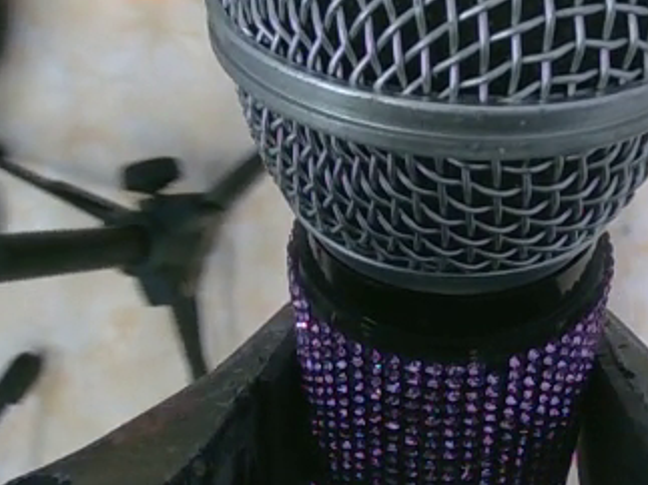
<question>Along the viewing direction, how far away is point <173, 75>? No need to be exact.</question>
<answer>From where the picture was taken, point <173, 75> is about 360mm away.</answer>
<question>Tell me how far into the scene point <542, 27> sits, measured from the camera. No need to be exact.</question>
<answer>The distance from the camera to point <542, 27> is 72mm.</answer>
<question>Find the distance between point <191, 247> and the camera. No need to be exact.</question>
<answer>From the viewpoint of this photo, point <191, 247> is 321mm away.</answer>
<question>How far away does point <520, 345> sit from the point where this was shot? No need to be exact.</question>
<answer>Looking through the camera, point <520, 345> is about 99mm away.</answer>
